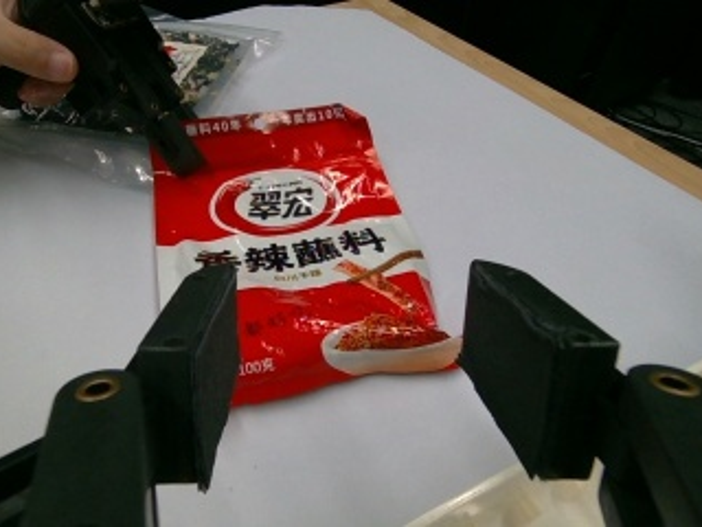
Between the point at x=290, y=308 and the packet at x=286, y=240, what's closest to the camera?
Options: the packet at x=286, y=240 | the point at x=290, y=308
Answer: the point at x=290, y=308
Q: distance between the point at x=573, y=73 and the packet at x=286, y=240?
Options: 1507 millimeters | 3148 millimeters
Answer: 1507 millimeters
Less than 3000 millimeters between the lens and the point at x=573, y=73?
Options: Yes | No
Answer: Yes
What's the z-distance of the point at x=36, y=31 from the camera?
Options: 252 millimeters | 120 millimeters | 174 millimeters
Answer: 252 millimeters
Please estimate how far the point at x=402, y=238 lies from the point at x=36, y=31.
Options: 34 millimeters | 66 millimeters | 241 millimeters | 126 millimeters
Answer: 241 millimeters
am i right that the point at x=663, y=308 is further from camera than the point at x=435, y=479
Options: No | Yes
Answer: Yes
